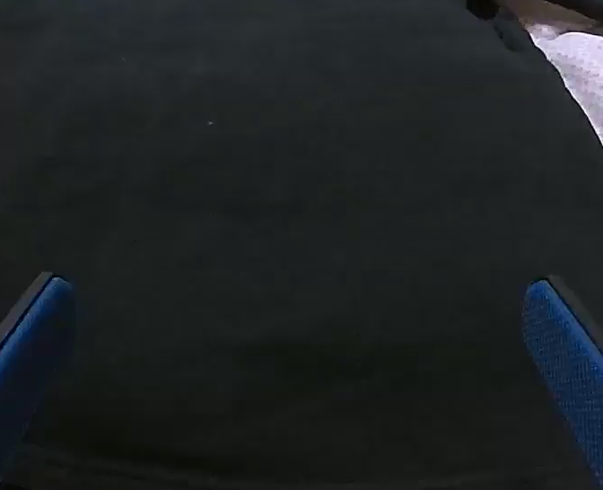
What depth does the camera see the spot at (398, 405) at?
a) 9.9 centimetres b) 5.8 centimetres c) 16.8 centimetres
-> c
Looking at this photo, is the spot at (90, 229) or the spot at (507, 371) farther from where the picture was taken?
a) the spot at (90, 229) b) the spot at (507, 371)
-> a
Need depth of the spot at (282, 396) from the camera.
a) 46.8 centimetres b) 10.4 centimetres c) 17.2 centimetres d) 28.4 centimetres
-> c
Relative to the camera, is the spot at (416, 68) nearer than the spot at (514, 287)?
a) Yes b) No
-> b
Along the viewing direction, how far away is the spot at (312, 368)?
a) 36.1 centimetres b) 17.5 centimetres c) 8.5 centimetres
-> b
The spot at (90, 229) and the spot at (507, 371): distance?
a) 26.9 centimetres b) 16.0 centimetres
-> b
